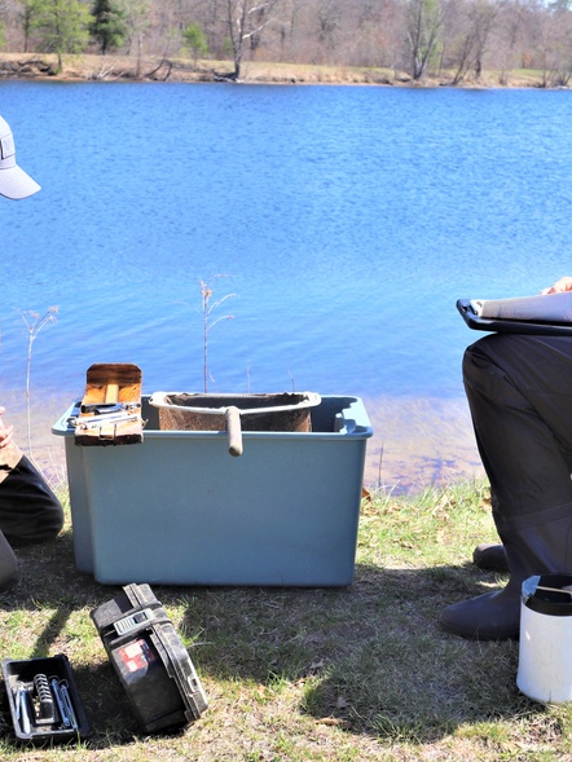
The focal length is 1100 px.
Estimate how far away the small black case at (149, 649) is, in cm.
262.3
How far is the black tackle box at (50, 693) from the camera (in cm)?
268.0
